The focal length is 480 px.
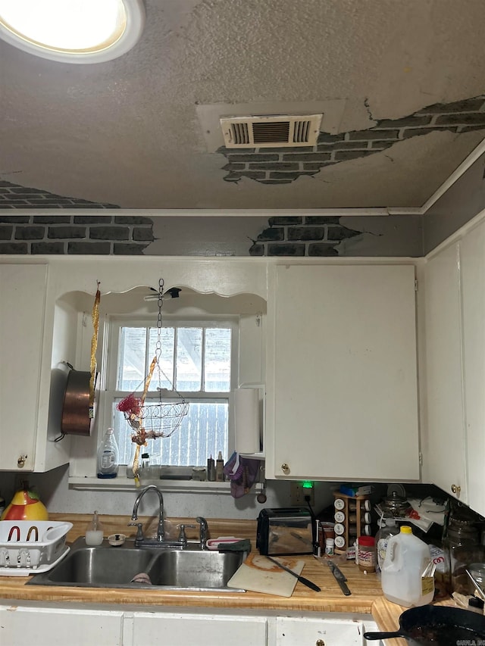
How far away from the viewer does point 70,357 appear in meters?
2.44

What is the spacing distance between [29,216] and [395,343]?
5.96 ft

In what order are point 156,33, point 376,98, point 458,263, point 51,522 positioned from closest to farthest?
point 156,33
point 376,98
point 458,263
point 51,522

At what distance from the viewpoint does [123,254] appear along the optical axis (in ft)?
7.40

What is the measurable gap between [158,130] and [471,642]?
1.72 meters

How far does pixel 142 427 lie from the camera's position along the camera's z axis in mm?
2250

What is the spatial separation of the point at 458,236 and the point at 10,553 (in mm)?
2153

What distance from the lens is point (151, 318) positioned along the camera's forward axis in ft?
8.40

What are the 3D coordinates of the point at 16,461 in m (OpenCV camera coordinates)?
(-1.01, 0.62, 2.12)

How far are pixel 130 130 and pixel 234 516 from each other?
1.82m

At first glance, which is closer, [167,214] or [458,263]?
[458,263]

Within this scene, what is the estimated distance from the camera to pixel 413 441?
2.02 meters

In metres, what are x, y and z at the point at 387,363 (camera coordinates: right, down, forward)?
(0.63, 0.18, 2.07)

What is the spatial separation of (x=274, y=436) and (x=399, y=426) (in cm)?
54

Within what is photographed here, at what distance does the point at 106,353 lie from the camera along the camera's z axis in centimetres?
259

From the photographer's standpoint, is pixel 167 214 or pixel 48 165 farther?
pixel 167 214

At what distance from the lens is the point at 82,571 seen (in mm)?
2154

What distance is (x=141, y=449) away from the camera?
248 centimetres

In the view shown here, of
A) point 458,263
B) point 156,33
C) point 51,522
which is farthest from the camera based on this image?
point 51,522

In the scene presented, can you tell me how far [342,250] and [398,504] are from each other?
114cm

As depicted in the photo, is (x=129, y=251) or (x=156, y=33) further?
(x=129, y=251)

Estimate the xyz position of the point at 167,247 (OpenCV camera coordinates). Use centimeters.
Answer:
(-35, -36, 224)

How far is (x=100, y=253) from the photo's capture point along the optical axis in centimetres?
226
